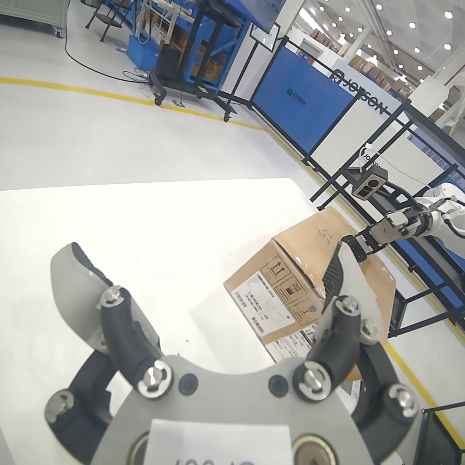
How wide is the white label at column 259, row 302, for grasping purposes? [m] Leave out the unit. Answer: 0.098
How far is the white label at column 259, row 302 from me, looking through this camera? [m] Leave out the unit. Answer: 0.372
What is the distance between the camera and the box at column 276, row 289? [m] Leave out the unit. Answer: 0.339
